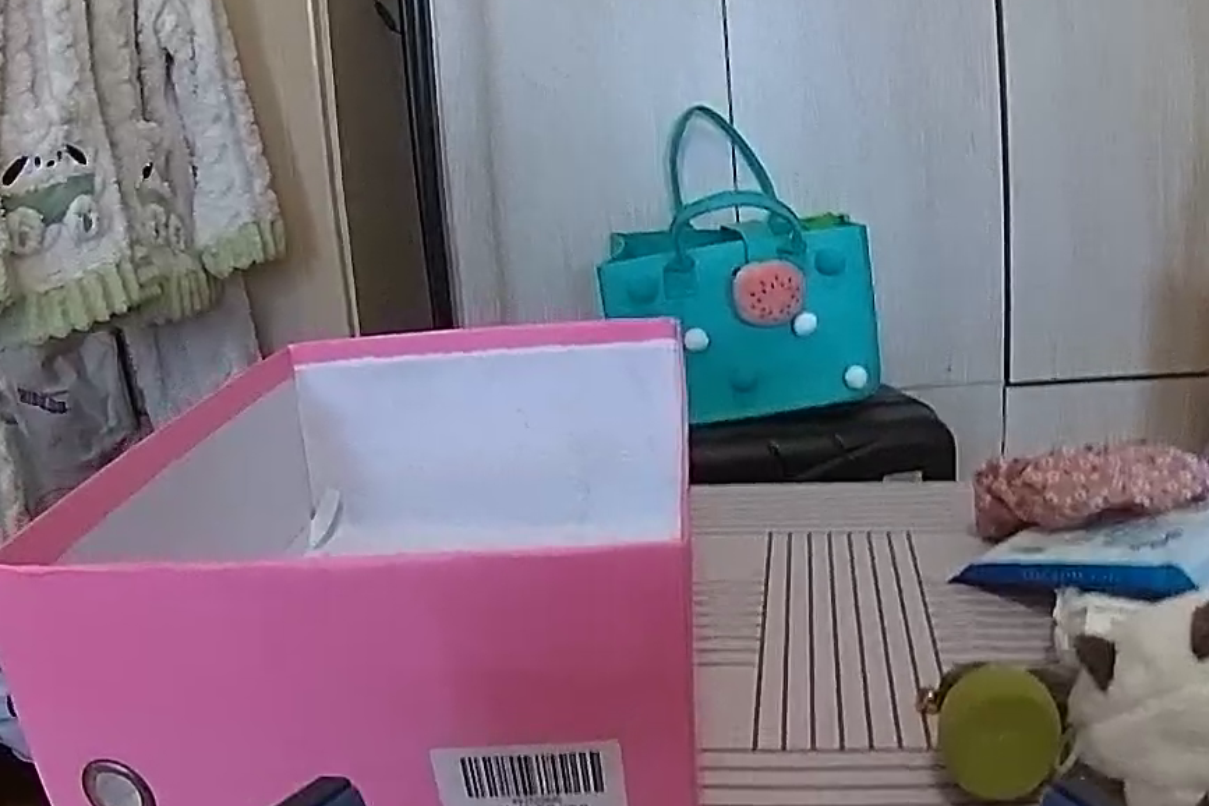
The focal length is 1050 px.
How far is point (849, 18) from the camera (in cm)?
113.7
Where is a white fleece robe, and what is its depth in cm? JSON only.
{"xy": [70, 168], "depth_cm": 86.5}
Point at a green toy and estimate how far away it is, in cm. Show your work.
Position in the image: (1000, 716)
Opposite edges: (992, 664), (992, 802)
Apparent span = 802 - 664 = 138 px
True span ≈ 4.3 cm
Depth = focal length * true span / apparent span = 1050 * 4.3 / 138 = 32.7 cm
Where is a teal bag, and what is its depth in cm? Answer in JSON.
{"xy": [767, 300], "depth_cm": 106.9}
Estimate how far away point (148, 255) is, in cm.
101.1
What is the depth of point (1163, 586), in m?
0.373
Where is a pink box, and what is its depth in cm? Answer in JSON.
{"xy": [403, 564], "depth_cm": 23.6}
